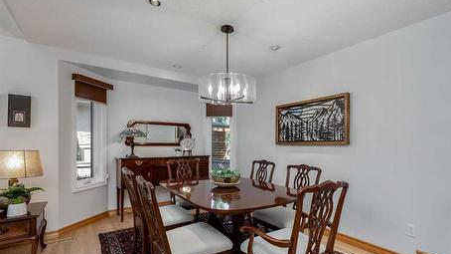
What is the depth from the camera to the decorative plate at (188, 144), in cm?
446.1
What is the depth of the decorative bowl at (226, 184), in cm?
251.0
